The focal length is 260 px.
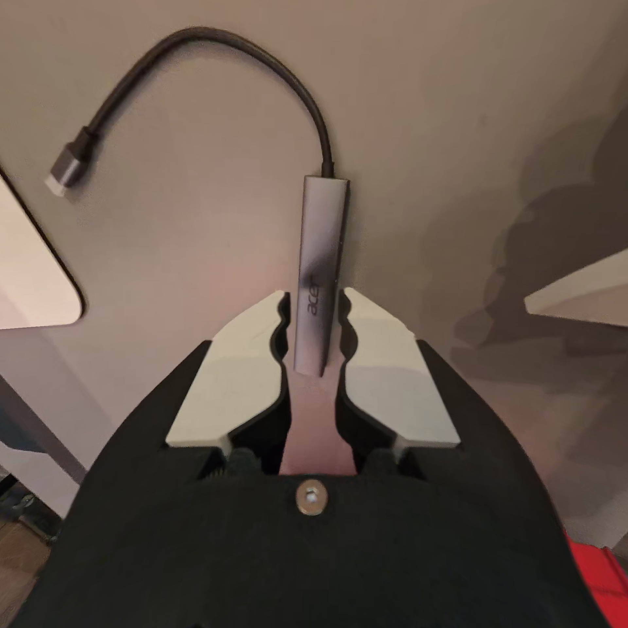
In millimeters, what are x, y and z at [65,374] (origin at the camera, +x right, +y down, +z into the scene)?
(-238, 58, 252)

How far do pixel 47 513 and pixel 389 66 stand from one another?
437.6cm

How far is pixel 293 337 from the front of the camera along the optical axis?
180 millimetres

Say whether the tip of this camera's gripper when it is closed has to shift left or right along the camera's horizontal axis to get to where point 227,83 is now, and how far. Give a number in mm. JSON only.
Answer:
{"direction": "left", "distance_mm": 38}

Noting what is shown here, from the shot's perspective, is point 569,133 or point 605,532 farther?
point 605,532

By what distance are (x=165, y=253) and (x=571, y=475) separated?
323 mm

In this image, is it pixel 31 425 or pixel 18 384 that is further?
pixel 31 425

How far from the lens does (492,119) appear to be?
0.346 ft

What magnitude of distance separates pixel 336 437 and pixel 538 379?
148 millimetres

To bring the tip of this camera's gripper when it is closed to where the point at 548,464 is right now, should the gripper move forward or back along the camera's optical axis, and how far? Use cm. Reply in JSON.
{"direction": "forward", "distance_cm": 5.0}

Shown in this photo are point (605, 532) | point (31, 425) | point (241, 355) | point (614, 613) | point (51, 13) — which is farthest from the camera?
point (31, 425)

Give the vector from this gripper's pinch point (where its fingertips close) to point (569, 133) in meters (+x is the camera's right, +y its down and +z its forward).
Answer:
(0.100, -0.060, -0.039)

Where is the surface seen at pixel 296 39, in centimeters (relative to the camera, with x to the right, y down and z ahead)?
(-0.7, -10.9, 10.5)

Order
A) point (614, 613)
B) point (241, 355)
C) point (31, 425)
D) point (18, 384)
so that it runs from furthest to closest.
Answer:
point (31, 425) → point (18, 384) → point (614, 613) → point (241, 355)

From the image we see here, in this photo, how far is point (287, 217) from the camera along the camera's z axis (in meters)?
0.14

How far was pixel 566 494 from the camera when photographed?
204 mm

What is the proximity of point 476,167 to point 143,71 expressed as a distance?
0.15 meters

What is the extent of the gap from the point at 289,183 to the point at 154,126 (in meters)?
0.07

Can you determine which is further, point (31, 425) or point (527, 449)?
point (31, 425)

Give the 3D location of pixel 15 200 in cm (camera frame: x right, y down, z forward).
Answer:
(-18.4, -7.0, 16.2)

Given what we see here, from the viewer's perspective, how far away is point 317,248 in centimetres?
13.5

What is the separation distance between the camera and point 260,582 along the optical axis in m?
0.04

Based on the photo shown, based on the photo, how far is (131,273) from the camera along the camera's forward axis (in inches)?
7.02

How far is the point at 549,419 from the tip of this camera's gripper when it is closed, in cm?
17.6

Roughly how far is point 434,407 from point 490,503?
0.02m

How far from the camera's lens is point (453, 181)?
11.9 cm

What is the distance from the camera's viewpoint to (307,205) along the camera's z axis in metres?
0.13
